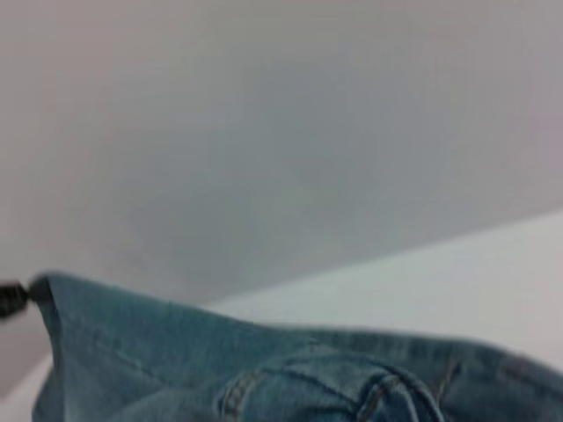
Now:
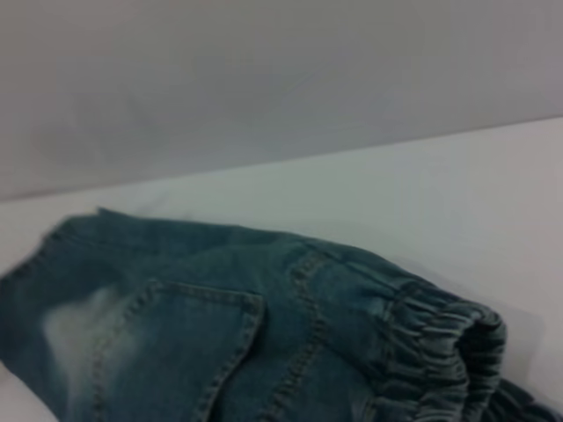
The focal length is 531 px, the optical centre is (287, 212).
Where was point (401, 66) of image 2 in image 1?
[486, 154]
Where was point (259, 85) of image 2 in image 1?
[350, 185]
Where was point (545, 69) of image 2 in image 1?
out of view
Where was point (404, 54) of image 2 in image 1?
[488, 140]
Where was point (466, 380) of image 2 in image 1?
out of view
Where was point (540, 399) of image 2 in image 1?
out of view
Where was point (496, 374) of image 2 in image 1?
out of view
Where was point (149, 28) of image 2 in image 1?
[258, 136]
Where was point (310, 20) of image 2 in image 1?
[400, 114]
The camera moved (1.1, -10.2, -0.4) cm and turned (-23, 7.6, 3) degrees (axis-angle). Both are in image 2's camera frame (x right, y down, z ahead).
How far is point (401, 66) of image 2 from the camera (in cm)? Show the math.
In image 1: (486, 154)
Lens distortion: small
Without the rotation = (486, 154) rotated by (23, -7.6, -3) degrees = (420, -88)
Disparity in y = -88 - 66 = -154 px
Pixels from centre = -88 - 212 = -300 px
Depth = (focal length * move down - pixels from centre * move ahead) / disparity = (531 * (-10.2) - (-300) * (-0.4)) / (-154) = (-5416.2 - 120) / (-154) = -5536.2 / (-154) = 35.9 cm
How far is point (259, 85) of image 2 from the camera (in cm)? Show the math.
In image 1: (350, 185)
Lens distortion: small
Without the rotation = (350, 185) rotated by (23, -7.6, -3) degrees = (274, -47)
Disparity in y = -47 - 85 = -132 px
Pixels from centre = -47 - 212 = -259 px
Depth = (focal length * move down - pixels from centre * move ahead) / disparity = (531 * (-10.2) - (-259) * (-0.4)) / (-132) = (-5416.2 - 103.6) / (-132) = -5519.8 / (-132) = 41.8 cm
